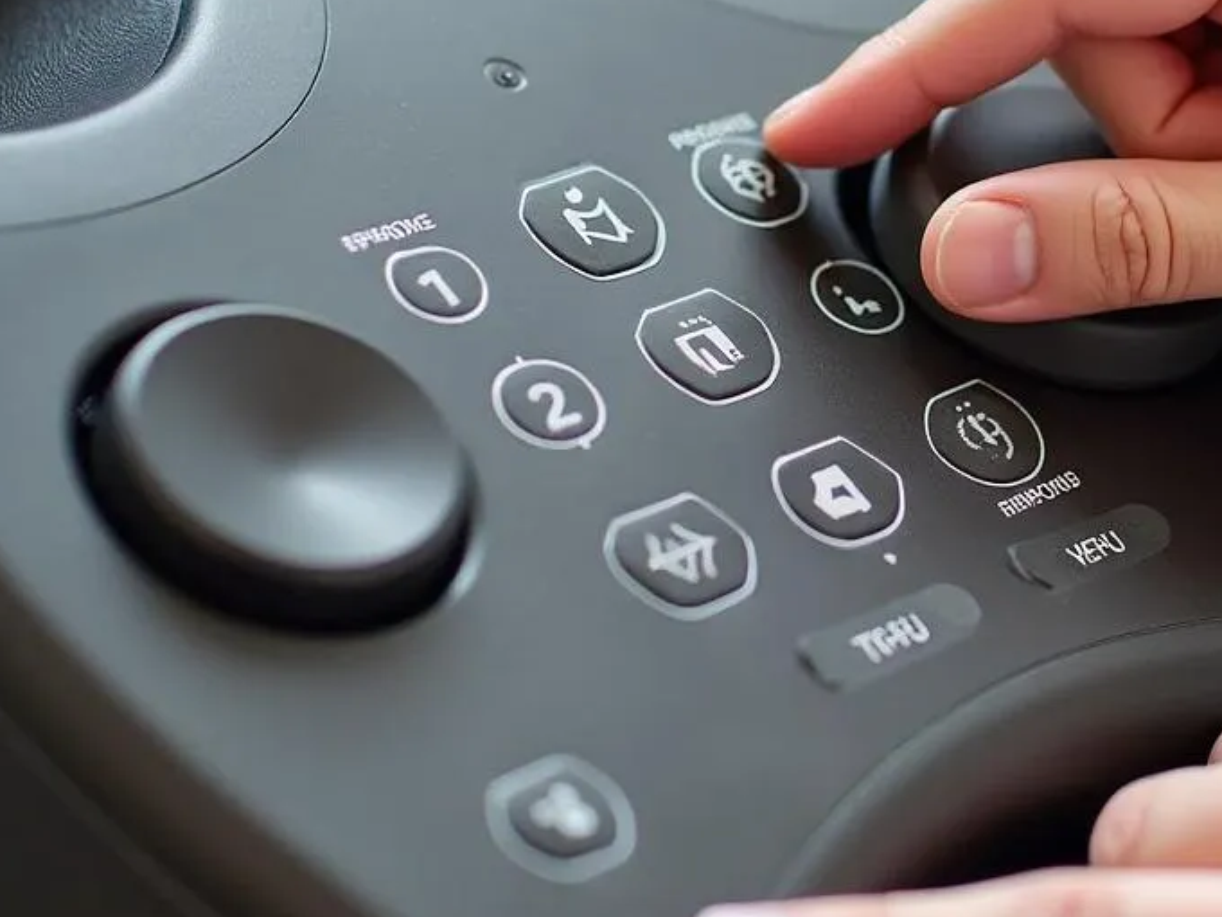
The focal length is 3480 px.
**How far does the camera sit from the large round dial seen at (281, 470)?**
37.9 cm

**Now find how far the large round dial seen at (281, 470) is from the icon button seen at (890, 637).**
7.1 cm

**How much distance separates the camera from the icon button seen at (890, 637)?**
39.2 cm

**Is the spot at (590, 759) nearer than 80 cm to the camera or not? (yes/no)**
yes

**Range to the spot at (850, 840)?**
37.5 cm

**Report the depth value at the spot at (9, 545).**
36.3 cm

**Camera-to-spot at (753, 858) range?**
37.0 cm

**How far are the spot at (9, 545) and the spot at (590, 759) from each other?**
6.5 cm

